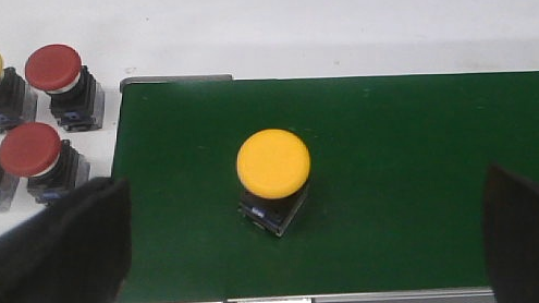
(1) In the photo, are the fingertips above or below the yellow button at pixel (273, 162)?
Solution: below
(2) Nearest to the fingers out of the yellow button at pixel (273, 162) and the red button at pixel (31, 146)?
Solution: the yellow button
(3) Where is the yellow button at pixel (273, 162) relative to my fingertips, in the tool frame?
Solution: left: 15 mm, down: 67 mm, forward: 160 mm
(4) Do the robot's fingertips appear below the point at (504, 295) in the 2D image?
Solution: no
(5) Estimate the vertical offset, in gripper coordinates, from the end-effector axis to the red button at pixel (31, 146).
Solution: down: 85 mm
